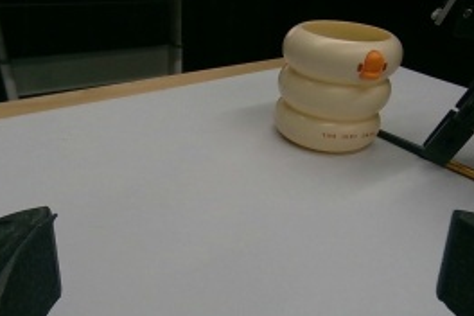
the holder @ (338, 87) grasp width ... 3.7 inches
the holder @ (338, 87) camera depth ... 12.9 inches
the brush @ (458, 167) z distance from camera ... 13.7 inches
